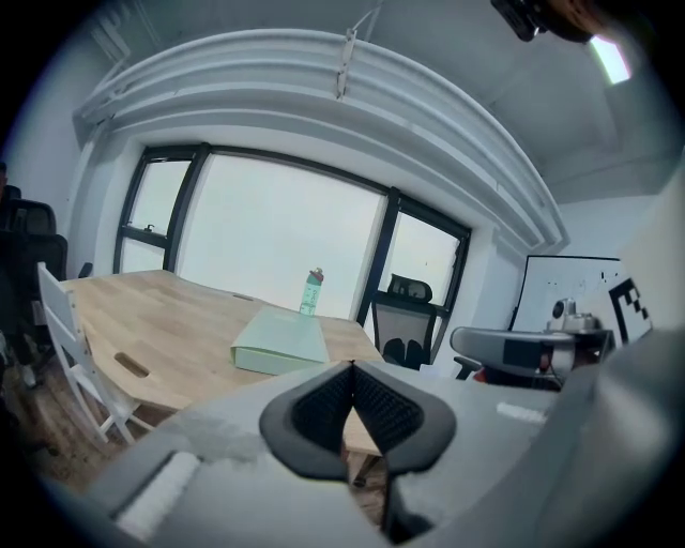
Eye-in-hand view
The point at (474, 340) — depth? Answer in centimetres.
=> Roughly 11 centimeters.
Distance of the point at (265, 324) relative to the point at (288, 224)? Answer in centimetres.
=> Roughly 89 centimeters.
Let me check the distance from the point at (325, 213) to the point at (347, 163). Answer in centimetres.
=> Roughly 40 centimeters.
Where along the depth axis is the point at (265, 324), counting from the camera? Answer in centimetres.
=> Roughly 48 centimeters.
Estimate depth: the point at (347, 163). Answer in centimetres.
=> Roughly 102 centimeters.
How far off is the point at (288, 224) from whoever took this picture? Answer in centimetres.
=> Roughly 115 centimeters.
